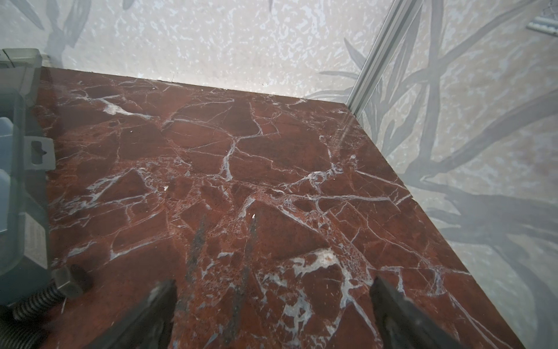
Report the distance the bolt at 70,284 lies ahead of the fingertips along the gripper's heading. Use millimeters. Digits only.
=> 28
Is the bolt at 70,284 sitting left or right of the fingertips?
=> left
